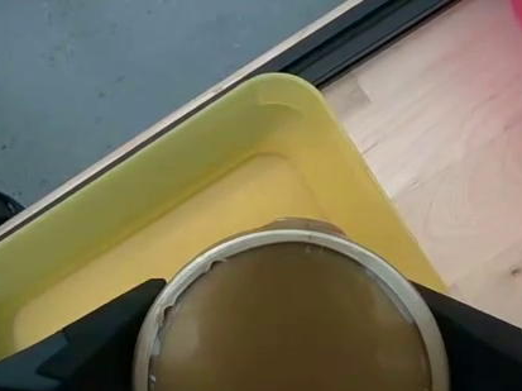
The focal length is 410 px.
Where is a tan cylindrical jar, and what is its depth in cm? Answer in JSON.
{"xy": [293, 348], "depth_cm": 7.1}
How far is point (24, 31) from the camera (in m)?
1.101
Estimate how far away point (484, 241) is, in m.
0.190
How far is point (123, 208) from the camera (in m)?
0.170
